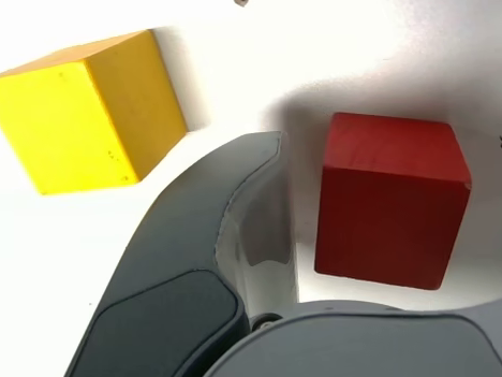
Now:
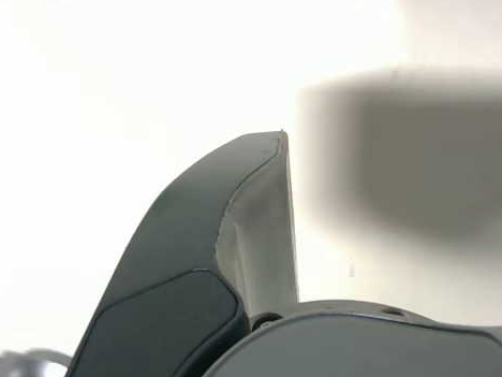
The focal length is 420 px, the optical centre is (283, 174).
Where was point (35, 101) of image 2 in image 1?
out of view
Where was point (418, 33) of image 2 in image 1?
hidden
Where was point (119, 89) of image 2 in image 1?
[11, 330]
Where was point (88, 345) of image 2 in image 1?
on the gripper
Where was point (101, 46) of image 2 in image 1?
out of view
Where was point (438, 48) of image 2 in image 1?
hidden
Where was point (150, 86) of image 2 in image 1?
[29, 323]
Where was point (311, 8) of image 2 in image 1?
[93, 241]
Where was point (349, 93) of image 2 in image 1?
hidden
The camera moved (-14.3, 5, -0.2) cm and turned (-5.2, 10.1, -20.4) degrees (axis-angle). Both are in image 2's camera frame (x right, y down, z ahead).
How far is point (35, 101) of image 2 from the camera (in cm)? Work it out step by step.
Match in image 1: out of view, so can't triangulate
Depth by eye: about 25.0 cm
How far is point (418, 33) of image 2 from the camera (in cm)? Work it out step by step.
Match in image 1: hidden, so can't triangulate
Depth by eye: about 18.4 cm
